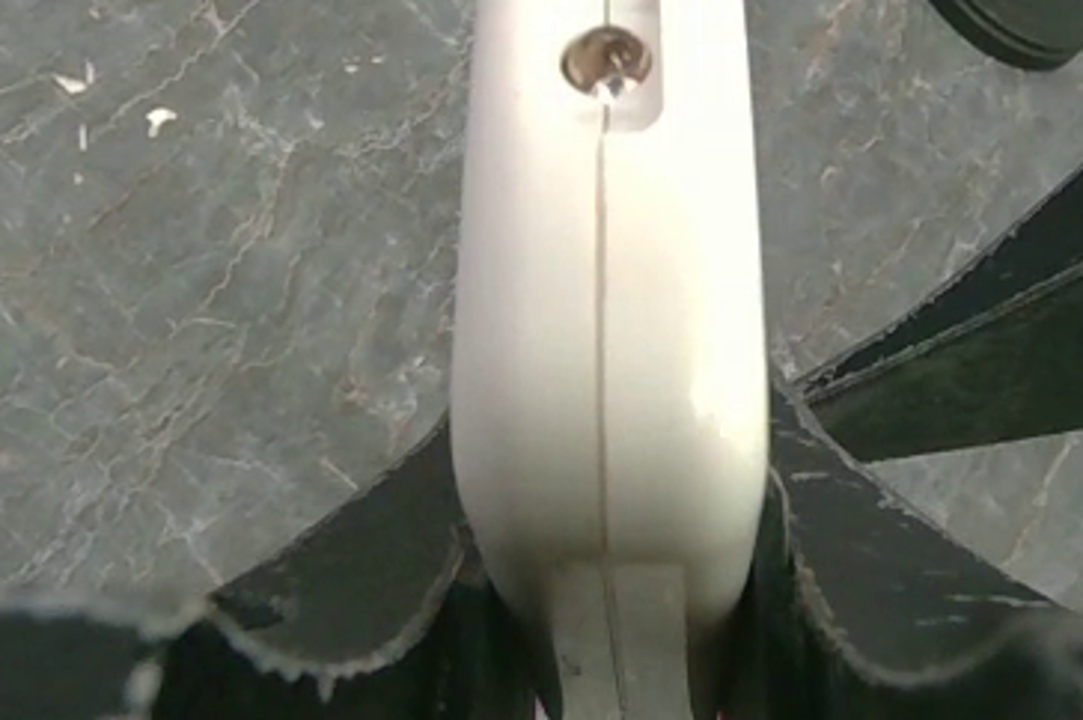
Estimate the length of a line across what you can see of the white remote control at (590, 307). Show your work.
Actual span ≈ 1.8 cm
Opposite edges: (456, 307), (763, 307)
Apparent span = 763 - 456 = 307 px
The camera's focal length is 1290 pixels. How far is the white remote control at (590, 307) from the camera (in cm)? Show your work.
Distance from the camera = focal length * actual span / apparent span = 1290 * 1.8 / 307 = 7.6 cm
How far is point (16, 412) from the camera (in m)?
0.31
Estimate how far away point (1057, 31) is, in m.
0.61
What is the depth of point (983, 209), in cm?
53.9
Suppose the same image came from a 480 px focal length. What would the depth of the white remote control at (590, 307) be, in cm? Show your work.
Distance from the camera = focal length * actual span / apparent span = 480 * 1.8 / 307 = 2.8 cm
